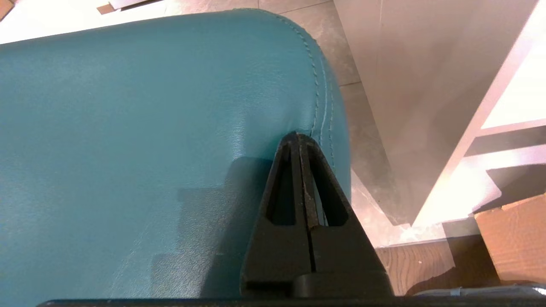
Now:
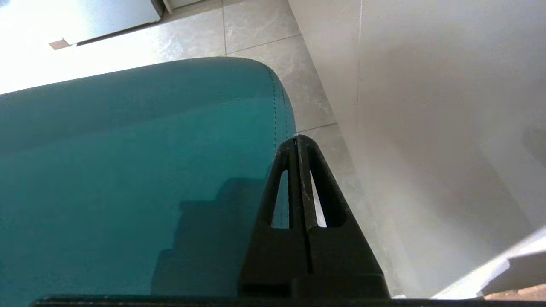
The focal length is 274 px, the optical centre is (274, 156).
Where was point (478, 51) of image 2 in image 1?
out of view
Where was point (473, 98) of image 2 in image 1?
[461, 19]
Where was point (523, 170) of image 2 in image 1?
[487, 63]
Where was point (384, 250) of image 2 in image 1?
[394, 188]
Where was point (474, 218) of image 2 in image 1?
[459, 118]
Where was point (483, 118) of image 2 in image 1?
[467, 32]
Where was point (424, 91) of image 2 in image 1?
[431, 24]
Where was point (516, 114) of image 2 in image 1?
[485, 21]
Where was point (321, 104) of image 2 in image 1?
[346, 65]
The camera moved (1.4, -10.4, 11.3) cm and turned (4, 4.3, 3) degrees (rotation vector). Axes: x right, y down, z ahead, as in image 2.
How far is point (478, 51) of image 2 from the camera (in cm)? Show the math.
Same point in image 1: out of view, so can't triangulate
Estimated depth ≈ 22.9 cm
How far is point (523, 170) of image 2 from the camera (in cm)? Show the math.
Same point in image 1: (487, 63)
Lens distortion: small
Corrected for the turn = (487, 63) rotated by (-4, -4.3, -3) degrees = (448, 78)
Parallax in y = 78 - 170 = -92 px
Pixels from centre = 78 - 156 = -78 px
Depth = (focal length × move down - pixels from centre × move ahead) / parallax = (274 × (-10.4) - (-78) × 11.3) / (-92) = (-2849.6 - (-881.4)) / (-92) = -1968.2 / (-92) = 21.4 cm
